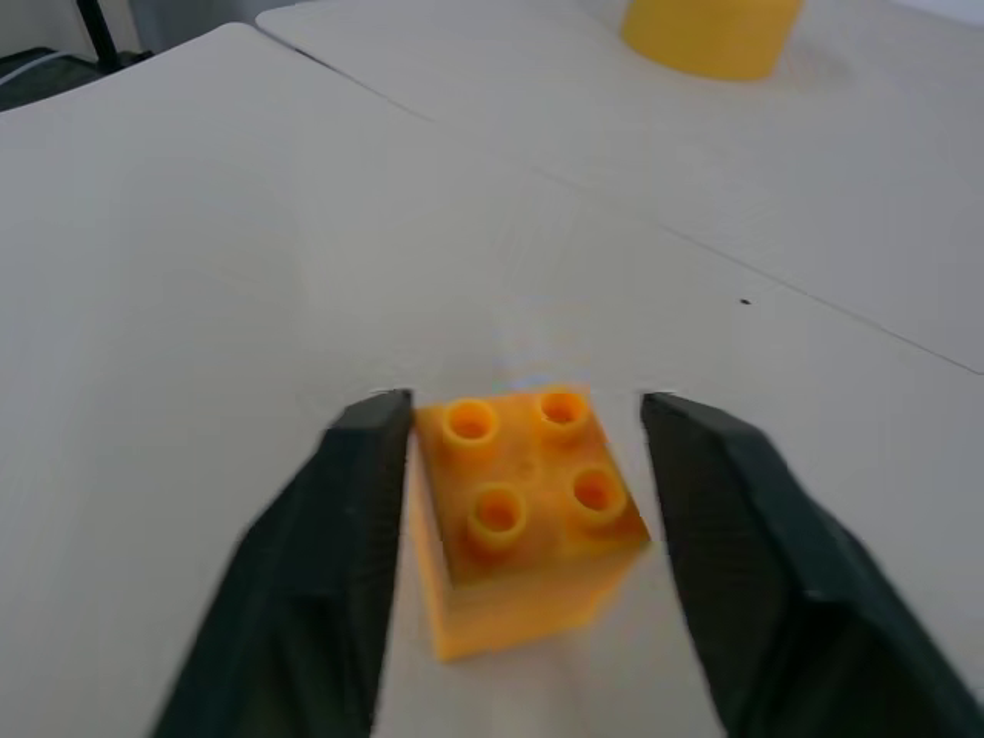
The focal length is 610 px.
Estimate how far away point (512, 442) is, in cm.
10.3
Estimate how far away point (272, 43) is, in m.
0.294
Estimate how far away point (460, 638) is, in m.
0.105
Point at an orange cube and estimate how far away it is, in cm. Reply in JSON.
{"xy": [528, 526], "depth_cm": 9.3}
